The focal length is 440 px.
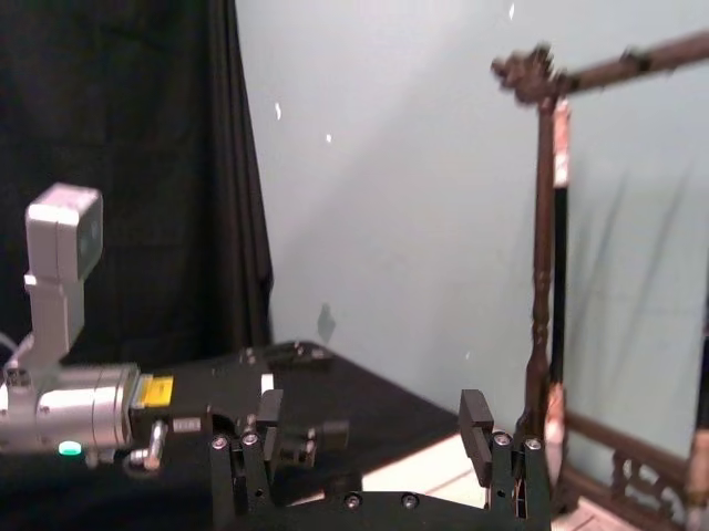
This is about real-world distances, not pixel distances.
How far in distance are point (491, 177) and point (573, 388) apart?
220 millimetres

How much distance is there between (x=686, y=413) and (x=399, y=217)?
0.357 meters

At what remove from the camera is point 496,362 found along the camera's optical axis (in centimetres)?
46.7

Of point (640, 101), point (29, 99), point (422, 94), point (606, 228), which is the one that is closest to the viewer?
point (640, 101)

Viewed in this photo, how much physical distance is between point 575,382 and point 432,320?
183 mm

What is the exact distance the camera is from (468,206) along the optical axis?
47.8 centimetres

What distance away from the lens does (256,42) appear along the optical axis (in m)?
0.827

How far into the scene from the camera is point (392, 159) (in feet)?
1.865

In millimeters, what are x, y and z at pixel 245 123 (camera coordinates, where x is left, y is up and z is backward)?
(209, 279, -853)

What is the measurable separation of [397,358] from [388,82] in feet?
1.209

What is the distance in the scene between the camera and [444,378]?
0.533m

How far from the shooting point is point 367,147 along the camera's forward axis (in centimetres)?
60.8

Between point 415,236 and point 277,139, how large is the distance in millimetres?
410

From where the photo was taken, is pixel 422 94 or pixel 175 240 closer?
pixel 422 94

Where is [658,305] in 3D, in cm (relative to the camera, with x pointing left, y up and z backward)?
(-23.7, -3.1, -33.4)

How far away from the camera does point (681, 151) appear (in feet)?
1.013

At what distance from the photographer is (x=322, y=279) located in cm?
75.5

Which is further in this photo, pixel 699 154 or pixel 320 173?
pixel 320 173

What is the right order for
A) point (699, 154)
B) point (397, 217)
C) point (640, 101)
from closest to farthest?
point (699, 154) → point (640, 101) → point (397, 217)

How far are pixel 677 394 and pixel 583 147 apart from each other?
20.8 centimetres

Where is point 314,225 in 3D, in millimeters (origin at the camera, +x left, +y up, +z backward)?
(65, 70, -756)

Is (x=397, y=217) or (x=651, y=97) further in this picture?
(x=397, y=217)

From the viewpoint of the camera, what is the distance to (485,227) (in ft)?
1.514
